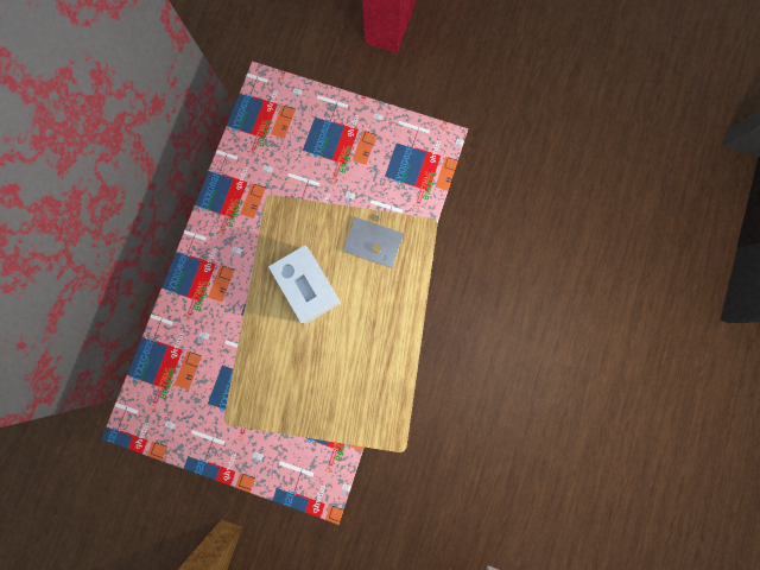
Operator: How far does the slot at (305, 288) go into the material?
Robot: 0.032m
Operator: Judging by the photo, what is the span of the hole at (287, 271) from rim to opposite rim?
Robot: 0.032m
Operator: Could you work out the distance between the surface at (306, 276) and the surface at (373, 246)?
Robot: 0.177m
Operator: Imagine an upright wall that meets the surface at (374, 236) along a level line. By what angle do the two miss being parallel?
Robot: 90 deg
